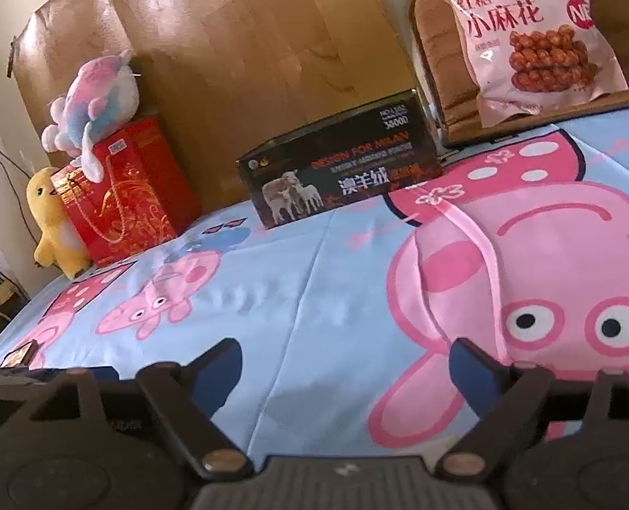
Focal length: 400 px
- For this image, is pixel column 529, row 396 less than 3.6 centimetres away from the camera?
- nope
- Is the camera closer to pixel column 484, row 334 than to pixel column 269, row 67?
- yep
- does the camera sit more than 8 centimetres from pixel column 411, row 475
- nope
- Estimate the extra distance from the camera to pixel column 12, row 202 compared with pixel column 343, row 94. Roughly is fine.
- 20 centimetres
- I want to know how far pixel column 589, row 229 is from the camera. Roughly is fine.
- 20 centimetres
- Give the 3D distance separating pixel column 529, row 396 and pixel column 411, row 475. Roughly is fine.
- 4 centimetres
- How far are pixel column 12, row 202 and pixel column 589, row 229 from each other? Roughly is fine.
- 104 centimetres
